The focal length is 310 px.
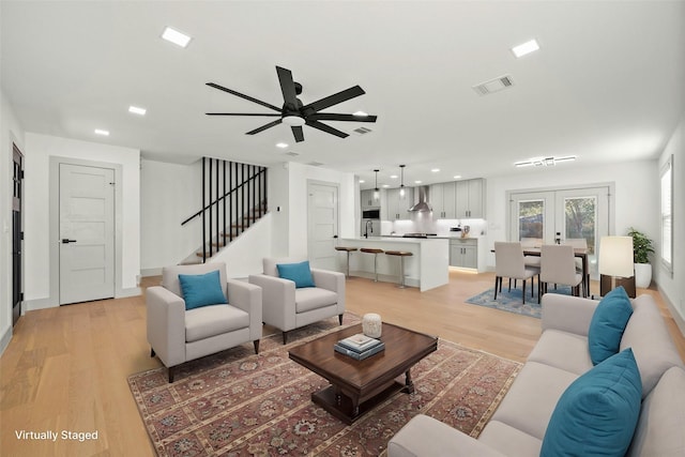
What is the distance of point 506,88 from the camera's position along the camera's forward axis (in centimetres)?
304

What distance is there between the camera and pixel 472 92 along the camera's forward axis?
3.15 metres

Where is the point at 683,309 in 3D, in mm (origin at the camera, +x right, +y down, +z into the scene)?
(4018, 959, 3648)

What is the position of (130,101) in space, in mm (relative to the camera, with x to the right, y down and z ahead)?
(-2318, -1389, 3377)

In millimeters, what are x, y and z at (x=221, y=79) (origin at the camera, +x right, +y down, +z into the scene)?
(-1134, -1388, 2889)

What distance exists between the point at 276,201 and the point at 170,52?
4628mm

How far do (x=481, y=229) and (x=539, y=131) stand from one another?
487 centimetres

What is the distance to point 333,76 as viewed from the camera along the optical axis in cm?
282

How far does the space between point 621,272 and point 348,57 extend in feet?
12.7

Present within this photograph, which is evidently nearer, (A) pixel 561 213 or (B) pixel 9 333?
(B) pixel 9 333

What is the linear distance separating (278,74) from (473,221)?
8.13 meters

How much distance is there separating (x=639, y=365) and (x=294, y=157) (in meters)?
5.83

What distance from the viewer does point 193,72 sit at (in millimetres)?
2762

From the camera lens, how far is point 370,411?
2084 mm

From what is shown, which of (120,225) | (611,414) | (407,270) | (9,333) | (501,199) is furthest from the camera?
(501,199)

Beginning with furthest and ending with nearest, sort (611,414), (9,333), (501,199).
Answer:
(501,199), (9,333), (611,414)

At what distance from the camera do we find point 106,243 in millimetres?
5117

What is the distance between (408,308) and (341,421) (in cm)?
285

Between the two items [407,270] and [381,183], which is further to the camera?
[381,183]

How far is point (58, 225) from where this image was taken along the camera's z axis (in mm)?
4711

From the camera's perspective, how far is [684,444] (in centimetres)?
69

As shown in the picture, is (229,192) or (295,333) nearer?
(295,333)

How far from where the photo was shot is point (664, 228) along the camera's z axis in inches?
210
